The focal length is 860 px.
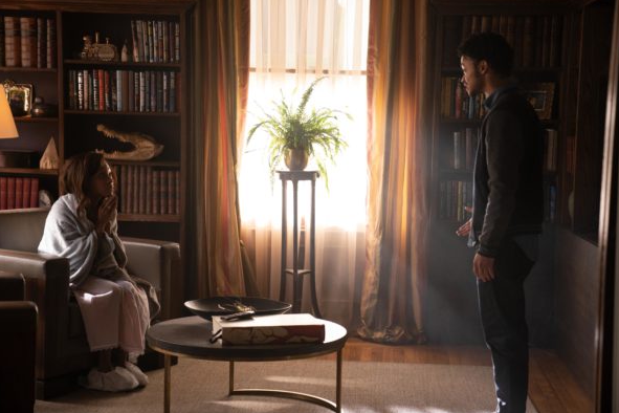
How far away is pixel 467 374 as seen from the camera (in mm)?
4174

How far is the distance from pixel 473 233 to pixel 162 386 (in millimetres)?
1590

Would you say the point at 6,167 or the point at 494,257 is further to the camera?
the point at 6,167

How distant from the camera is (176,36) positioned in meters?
4.87

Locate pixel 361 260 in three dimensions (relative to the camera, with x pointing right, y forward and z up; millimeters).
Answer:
(310, 5085, -320)

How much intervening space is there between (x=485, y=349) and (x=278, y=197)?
146 centimetres

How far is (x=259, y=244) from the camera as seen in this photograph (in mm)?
5067

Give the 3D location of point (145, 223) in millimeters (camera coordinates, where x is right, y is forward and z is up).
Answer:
(-1007, 5260, -106)

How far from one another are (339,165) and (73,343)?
1.95 metres

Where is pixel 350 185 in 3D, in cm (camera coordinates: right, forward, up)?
(24, 501, 13)

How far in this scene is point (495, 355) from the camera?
3.15 m

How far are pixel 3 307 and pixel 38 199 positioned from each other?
97.8 inches

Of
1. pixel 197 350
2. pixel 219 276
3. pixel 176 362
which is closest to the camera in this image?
pixel 197 350

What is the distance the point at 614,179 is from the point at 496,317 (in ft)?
2.37

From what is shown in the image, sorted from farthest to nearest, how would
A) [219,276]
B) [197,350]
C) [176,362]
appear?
[219,276] > [176,362] > [197,350]

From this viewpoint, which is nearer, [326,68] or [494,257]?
[494,257]

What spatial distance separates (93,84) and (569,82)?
2.64m

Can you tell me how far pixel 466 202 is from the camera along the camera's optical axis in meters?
4.78

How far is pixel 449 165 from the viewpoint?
15.9ft

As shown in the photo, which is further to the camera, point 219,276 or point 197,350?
point 219,276

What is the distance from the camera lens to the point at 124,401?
3.61m

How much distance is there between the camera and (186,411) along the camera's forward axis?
3.52 metres

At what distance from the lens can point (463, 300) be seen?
16.1ft
